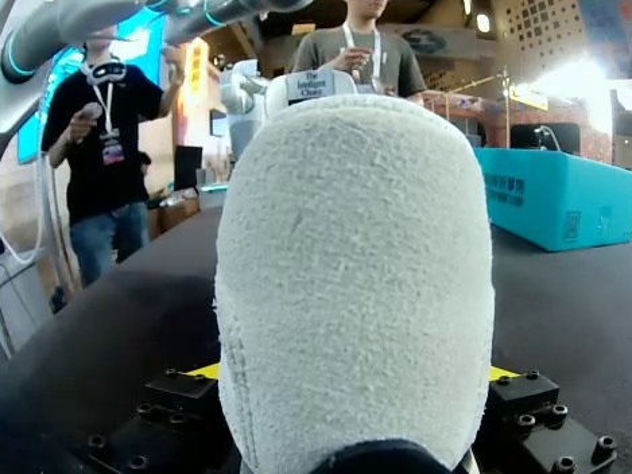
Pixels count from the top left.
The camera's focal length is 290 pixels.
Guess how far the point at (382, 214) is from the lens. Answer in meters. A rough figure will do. ~0.05 meters
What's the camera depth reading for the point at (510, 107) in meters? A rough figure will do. ~4.57 meters
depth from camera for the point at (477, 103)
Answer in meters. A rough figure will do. ~4.96 meters
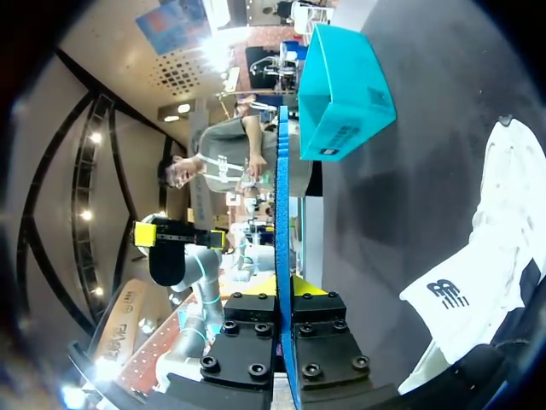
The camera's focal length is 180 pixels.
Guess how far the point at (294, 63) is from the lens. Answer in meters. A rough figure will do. ~4.28 meters
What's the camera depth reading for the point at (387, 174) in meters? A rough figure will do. ~0.33 meters
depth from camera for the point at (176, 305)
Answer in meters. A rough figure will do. ~3.78 meters
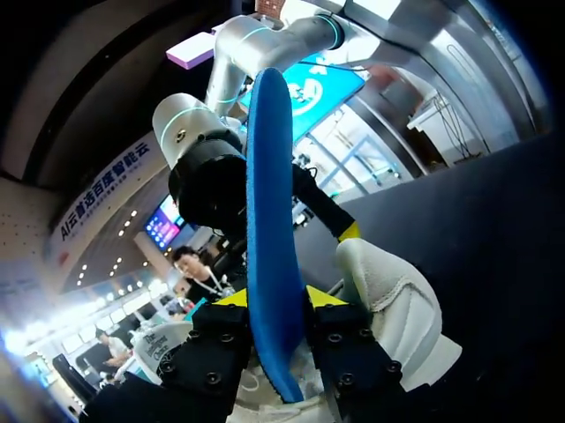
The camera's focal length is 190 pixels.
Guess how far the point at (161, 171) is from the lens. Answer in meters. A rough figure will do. ~5.24 meters
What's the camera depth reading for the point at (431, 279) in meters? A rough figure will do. ~0.14 meters
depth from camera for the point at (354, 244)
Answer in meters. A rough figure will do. ~0.10 meters
